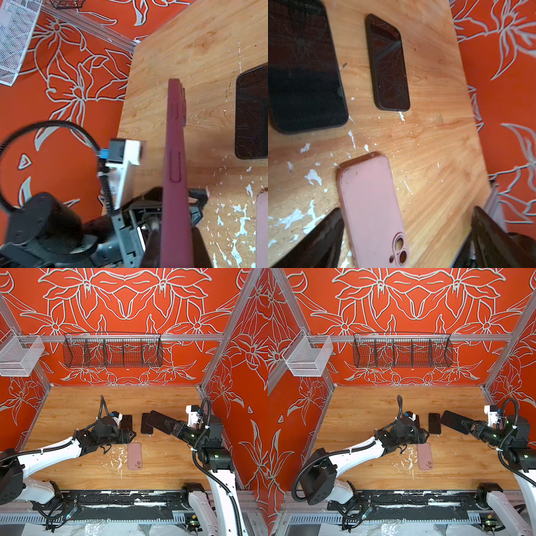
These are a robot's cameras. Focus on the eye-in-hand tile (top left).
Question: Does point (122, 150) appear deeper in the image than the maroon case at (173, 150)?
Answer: yes

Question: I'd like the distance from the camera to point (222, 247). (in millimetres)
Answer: Somewhere near 432 millimetres.

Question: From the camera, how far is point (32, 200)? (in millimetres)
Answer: Somewhere near 359 millimetres.

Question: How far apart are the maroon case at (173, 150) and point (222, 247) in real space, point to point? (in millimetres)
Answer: Approximately 393 millimetres.

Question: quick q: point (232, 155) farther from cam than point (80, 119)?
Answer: no

